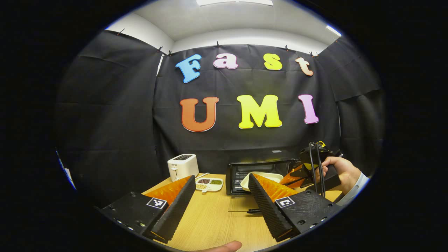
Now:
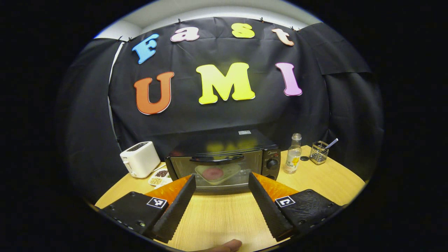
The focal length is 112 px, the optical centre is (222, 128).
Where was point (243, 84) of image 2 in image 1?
[273, 114]
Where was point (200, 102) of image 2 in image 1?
[239, 127]
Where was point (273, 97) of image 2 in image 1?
[296, 125]
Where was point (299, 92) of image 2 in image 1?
[316, 120]
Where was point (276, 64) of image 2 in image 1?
[299, 96]
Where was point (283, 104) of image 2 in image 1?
[303, 131]
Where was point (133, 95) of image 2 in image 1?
[178, 111]
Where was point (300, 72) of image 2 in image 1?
[317, 102]
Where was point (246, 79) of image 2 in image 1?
[276, 110]
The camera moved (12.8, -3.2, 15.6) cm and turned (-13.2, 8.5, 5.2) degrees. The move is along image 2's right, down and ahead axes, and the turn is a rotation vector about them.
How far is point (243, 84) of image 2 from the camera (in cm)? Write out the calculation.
Same point in image 1: (273, 114)
Lens distortion: too large to triangulate
Depth by eye ≈ 62.6 cm
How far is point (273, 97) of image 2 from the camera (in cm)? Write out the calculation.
Same point in image 1: (296, 125)
Lens distortion: too large to triangulate
Depth by eye ≈ 62.8 cm
